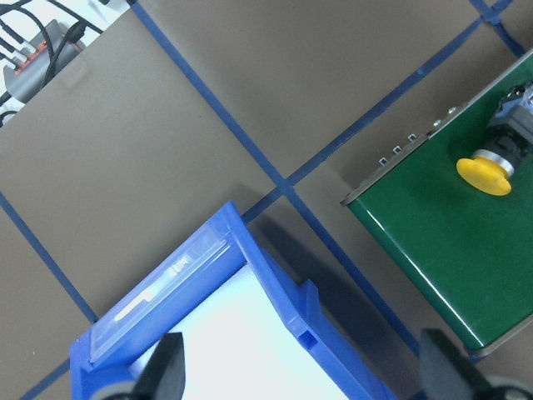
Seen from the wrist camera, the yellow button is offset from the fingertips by 153 mm right.
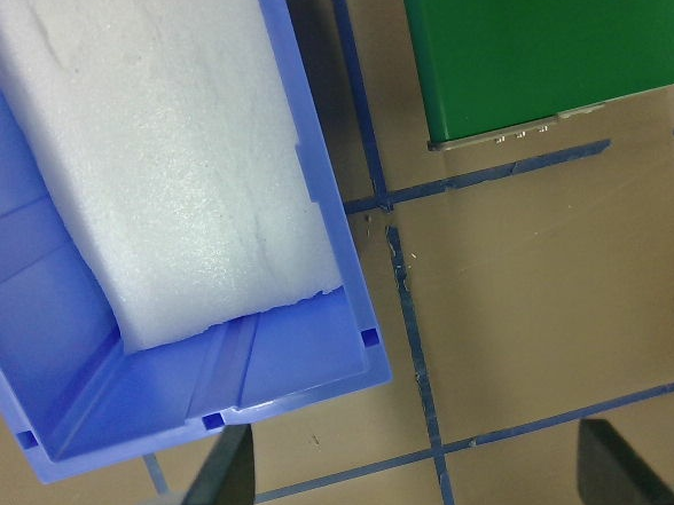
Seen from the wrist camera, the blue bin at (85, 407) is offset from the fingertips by 186 mm left.
